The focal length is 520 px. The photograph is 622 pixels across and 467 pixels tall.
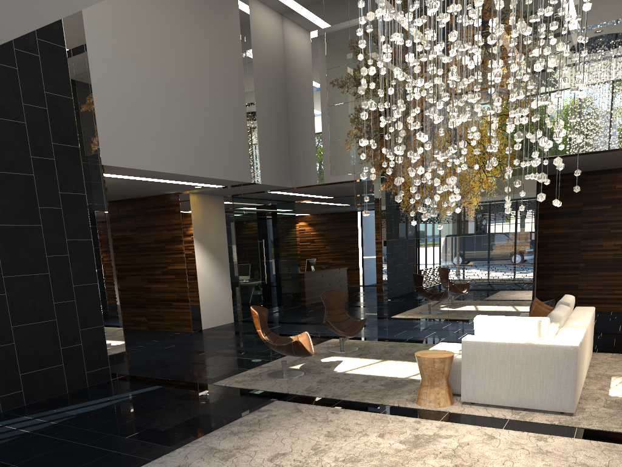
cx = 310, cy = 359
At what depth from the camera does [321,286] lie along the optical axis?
15458 mm

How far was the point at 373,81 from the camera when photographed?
840cm

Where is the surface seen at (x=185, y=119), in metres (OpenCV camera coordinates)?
(-1.91, -3.65, 7.98)

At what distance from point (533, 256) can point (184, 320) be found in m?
6.79

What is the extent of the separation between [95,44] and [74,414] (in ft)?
15.2

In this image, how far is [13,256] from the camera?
5874 mm

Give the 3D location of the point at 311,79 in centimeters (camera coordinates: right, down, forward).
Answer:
(2, -529, 990)

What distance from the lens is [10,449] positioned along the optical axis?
4.70 metres

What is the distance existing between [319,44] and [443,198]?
4.08 m

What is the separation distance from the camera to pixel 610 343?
7775 millimetres

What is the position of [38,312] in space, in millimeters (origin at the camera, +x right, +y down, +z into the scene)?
(-3211, -549, 6173)

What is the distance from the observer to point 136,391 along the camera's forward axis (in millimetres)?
6435

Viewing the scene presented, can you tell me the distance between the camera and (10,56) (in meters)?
5.71

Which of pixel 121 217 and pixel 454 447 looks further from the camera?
pixel 121 217

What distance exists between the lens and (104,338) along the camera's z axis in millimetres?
6989

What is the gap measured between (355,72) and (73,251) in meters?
5.34

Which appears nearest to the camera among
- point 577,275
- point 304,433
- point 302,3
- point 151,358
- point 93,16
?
point 304,433

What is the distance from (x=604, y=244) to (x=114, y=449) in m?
10.2

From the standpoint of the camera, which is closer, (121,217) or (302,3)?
(302,3)

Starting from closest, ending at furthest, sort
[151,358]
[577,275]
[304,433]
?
1. [304,433]
2. [151,358]
3. [577,275]

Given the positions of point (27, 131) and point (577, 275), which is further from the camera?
point (577, 275)

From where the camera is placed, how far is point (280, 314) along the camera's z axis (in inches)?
512

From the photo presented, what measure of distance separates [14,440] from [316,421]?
9.32ft
